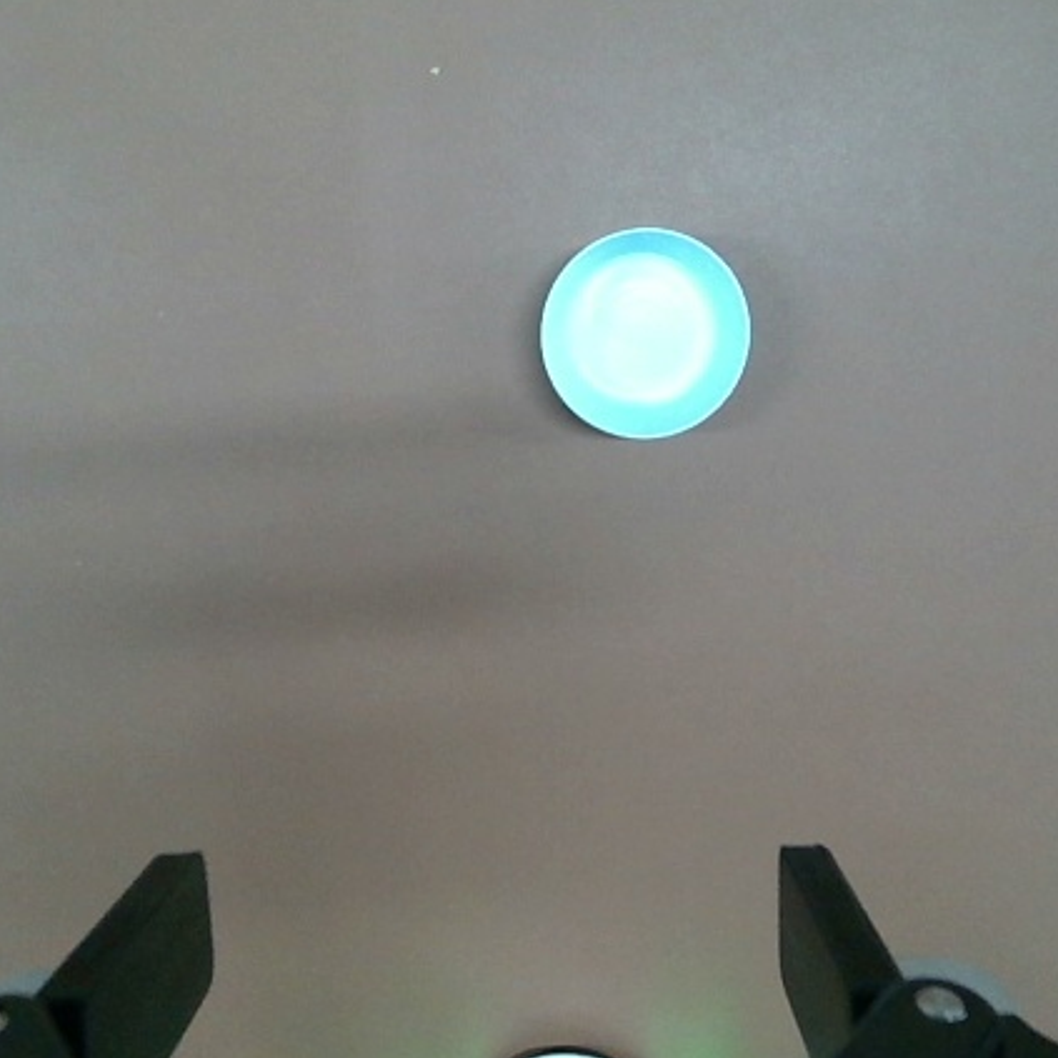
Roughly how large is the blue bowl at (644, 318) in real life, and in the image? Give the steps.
Physical size ≈ 12.2 cm
Edge pixels: (570, 408), (719, 259)
Size in the image = √((719 - 570)² + (408 - 259)²) = 211 px
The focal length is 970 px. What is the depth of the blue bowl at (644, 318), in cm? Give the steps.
Depth = focal length · physical size / size in the image = 970 · 12.2 / 211 = 56.1 cm
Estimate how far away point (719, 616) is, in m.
0.636
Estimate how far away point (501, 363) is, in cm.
60.2
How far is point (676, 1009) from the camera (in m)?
0.706
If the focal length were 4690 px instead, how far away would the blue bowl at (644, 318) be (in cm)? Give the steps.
Depth = focal length · physical size / size in the image = 4690 · 12.2 / 211 = 271.2 cm
